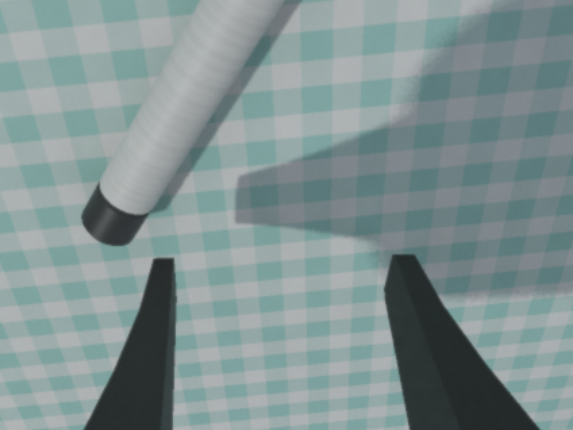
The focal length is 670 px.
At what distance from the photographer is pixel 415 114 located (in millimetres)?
116

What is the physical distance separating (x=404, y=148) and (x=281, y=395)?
2.93 inches

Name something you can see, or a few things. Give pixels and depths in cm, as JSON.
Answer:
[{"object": "pen", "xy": [223, 33], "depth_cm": 9.0}]

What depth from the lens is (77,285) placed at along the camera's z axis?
0.133m

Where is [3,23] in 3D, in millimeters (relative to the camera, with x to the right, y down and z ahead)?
(-42, -28, 95)

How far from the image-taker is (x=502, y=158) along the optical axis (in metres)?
0.125

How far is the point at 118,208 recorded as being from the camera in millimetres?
109

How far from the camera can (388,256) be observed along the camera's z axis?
13.8cm

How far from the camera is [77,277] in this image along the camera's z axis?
0.431 ft

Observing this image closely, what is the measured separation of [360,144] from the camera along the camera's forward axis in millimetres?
118

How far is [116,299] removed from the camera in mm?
137

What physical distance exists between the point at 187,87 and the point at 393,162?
0.144ft

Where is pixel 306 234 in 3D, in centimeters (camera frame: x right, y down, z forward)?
(0.4, 0.4, 13.1)
